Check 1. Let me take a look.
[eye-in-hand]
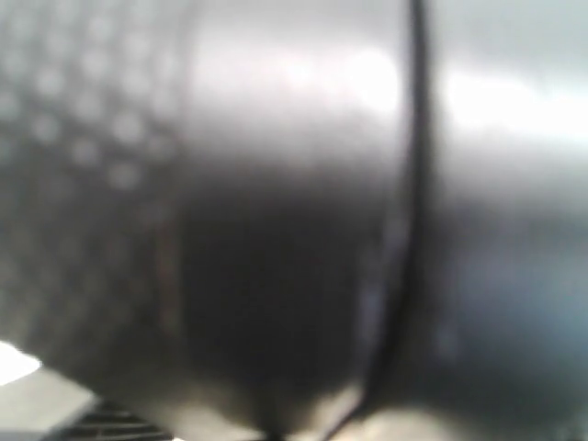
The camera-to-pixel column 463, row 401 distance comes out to 5.3 cm.
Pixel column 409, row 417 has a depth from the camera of 5.5 cm.
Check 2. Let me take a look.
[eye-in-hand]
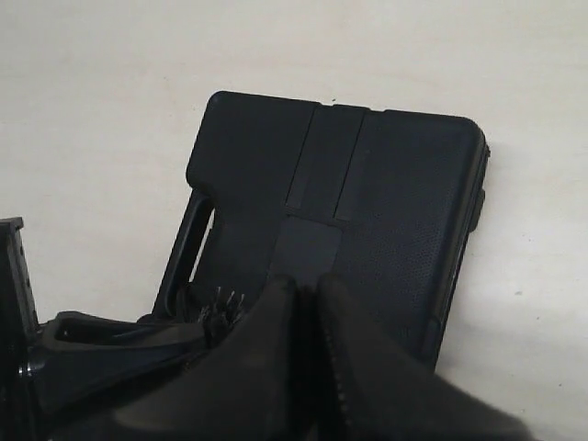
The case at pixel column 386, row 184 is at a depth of 27.7 cm.
